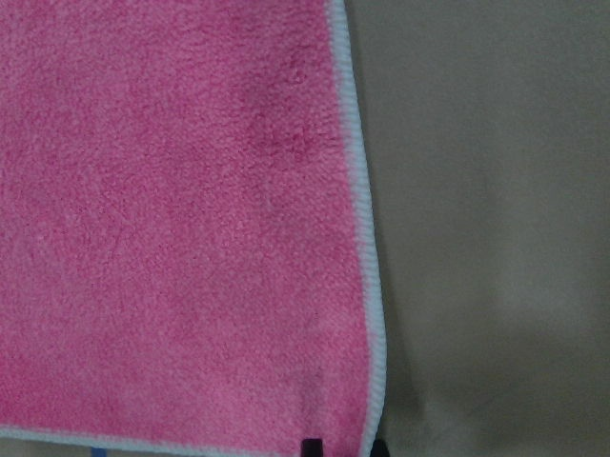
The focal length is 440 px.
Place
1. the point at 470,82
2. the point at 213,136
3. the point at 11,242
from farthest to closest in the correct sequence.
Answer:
the point at 11,242 → the point at 213,136 → the point at 470,82

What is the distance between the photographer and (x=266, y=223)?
0.160 meters

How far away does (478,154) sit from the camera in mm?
135

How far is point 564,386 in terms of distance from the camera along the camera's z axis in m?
0.134

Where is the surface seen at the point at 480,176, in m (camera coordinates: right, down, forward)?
(0.054, -0.016, 0.135)

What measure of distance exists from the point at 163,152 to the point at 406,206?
0.096m

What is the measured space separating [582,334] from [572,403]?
0.022 meters

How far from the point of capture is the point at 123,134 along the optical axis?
0.586 feet

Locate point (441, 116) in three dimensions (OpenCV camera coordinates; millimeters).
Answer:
(43, -35, 137)

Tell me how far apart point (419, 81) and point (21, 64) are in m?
0.174

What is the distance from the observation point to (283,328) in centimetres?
16.3

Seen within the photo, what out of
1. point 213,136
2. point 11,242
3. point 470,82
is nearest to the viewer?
point 470,82

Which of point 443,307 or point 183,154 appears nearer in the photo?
point 443,307

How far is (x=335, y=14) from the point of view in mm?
143

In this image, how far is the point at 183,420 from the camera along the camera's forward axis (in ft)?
0.603

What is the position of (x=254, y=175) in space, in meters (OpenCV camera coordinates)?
(-0.019, -0.019, 0.159)

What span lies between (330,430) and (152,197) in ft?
0.371

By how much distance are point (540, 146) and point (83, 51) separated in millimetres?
176

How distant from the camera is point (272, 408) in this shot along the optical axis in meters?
0.168

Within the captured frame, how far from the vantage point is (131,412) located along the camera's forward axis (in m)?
0.194

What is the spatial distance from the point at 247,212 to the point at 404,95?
68mm

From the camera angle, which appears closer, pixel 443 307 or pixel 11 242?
pixel 443 307
